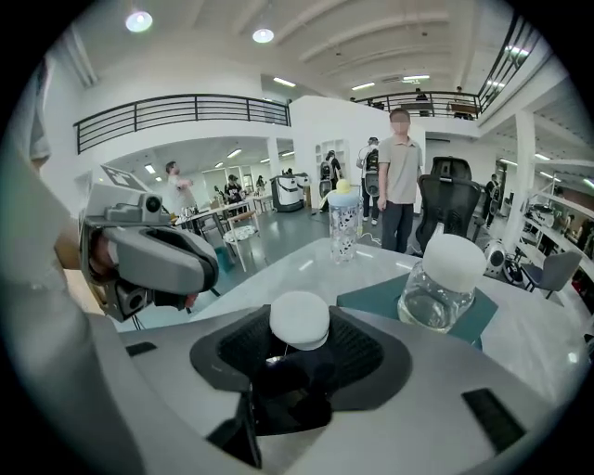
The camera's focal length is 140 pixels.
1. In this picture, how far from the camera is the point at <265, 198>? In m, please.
4.184
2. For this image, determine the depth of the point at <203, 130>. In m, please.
2.431
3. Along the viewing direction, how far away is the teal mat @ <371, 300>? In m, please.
0.176
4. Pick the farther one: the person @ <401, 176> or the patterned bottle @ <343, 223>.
person
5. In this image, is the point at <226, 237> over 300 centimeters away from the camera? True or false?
false
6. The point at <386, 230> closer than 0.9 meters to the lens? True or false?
false
